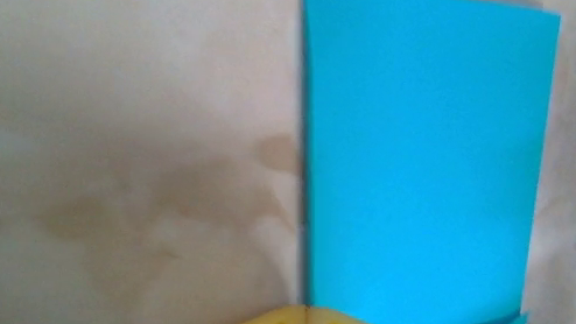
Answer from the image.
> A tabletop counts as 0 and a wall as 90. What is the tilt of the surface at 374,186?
~1°
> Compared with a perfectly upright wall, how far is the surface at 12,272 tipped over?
~90°
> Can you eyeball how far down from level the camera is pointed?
~51°
